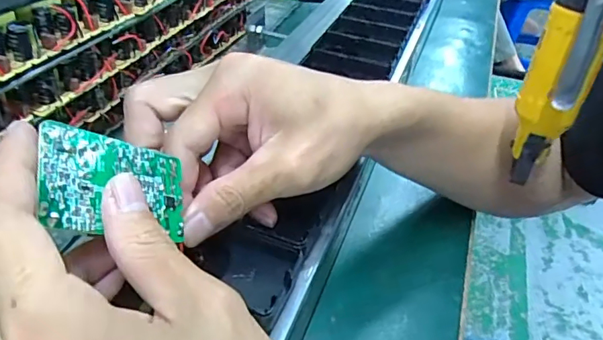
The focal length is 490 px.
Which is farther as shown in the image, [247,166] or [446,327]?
[446,327]

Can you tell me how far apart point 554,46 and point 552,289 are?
122.7 cm

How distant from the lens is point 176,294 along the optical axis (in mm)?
149

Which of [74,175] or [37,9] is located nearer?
[74,175]

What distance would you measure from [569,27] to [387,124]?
0.107 m

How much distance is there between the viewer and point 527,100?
0.931ft

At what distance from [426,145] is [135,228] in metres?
0.192

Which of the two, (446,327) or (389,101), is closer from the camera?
(389,101)

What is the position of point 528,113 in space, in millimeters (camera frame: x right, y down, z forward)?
(132, -33, 285)

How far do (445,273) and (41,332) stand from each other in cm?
27.3

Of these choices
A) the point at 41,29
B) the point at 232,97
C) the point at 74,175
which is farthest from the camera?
the point at 41,29

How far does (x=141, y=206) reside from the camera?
0.173 m

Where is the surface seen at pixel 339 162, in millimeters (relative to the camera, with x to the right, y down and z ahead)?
(19, -3, 242)

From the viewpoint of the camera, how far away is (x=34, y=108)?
29.1 cm

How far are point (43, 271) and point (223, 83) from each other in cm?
12.0

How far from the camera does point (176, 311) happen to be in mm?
143

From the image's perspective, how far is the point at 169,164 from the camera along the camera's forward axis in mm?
207

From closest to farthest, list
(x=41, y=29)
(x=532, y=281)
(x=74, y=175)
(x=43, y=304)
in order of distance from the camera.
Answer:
(x=43, y=304) < (x=74, y=175) < (x=41, y=29) < (x=532, y=281)

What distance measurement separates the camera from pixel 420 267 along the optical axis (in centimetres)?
33.8

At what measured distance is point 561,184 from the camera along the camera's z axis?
0.362 m

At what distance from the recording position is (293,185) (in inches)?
9.00

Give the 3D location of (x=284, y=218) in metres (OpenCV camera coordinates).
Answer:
(-0.009, 0.025, 0.254)

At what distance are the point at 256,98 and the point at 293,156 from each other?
1.25 inches
